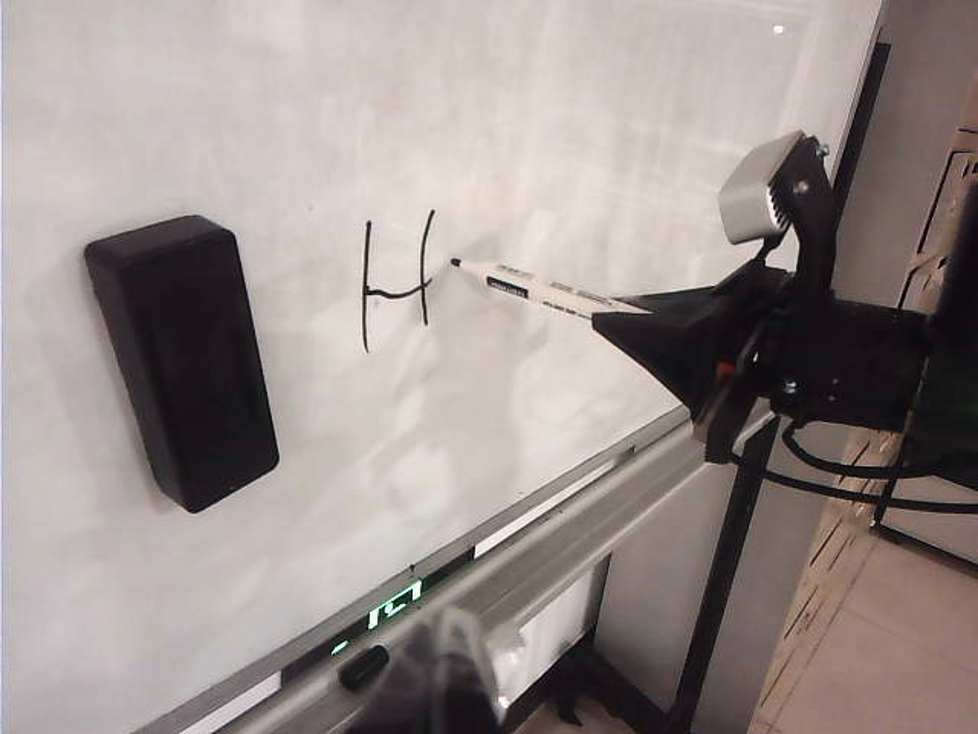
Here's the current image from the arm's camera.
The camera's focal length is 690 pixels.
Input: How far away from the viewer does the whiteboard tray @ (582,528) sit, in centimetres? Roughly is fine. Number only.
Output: 66
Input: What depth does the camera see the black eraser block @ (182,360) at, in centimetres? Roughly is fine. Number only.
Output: 28
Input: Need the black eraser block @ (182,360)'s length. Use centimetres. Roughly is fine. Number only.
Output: 13
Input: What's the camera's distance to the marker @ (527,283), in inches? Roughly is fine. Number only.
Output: 16
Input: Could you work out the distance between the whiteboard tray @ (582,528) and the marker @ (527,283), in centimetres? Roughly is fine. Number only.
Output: 33
